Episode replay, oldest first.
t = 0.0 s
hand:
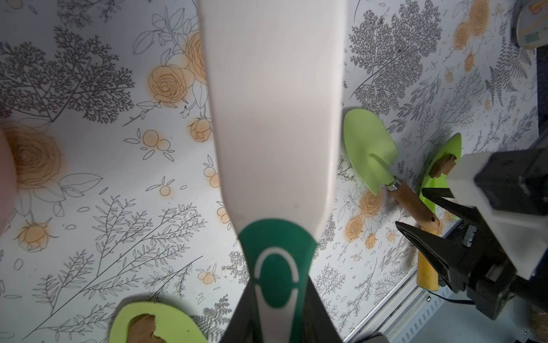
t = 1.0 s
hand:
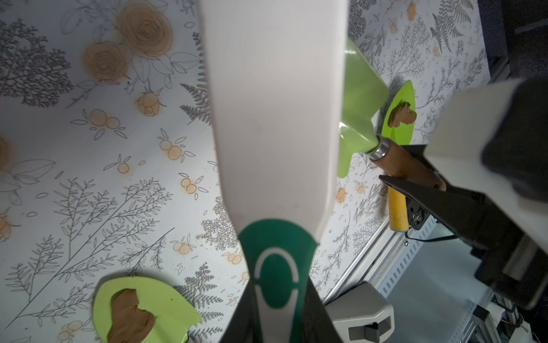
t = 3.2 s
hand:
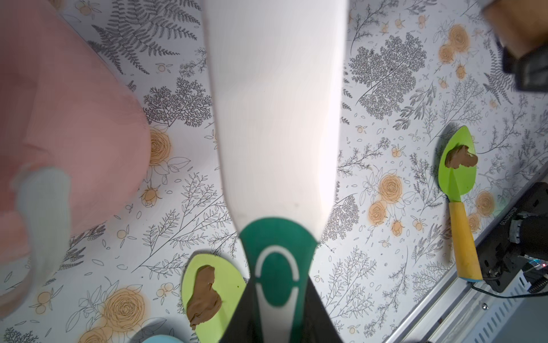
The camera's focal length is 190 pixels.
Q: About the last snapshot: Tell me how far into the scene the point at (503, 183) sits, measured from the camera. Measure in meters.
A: roughly 0.331 meters
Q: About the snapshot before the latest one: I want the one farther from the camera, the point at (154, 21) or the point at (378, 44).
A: the point at (378, 44)
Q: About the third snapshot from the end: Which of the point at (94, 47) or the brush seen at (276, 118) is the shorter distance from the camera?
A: the brush seen at (276, 118)
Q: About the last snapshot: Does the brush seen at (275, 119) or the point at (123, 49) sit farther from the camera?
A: the point at (123, 49)
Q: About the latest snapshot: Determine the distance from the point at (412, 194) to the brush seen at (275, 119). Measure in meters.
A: roughly 0.327 meters
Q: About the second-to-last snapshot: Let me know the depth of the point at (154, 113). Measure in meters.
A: roughly 0.174 meters
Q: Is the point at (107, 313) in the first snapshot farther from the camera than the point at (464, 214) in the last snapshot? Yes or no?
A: no
